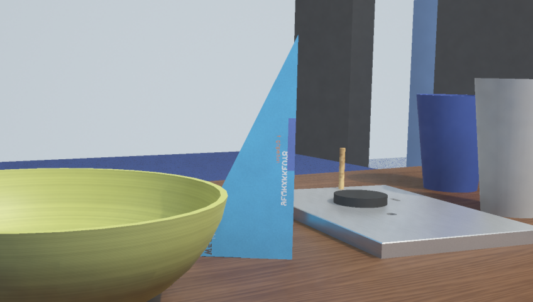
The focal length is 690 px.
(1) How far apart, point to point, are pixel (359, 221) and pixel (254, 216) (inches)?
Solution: About 3.6 in
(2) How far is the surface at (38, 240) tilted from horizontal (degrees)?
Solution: About 76°
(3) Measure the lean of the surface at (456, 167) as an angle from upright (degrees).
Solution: About 7°
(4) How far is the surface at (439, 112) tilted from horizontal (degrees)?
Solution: About 83°
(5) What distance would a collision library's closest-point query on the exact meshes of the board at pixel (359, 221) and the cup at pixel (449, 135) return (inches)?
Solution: About 2.3 in
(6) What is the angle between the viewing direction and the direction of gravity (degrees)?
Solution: About 84°
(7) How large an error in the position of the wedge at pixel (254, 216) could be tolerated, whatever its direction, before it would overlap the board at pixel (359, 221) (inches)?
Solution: About 0.2 in
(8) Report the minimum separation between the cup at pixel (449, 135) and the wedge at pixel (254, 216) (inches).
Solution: About 7.6 in
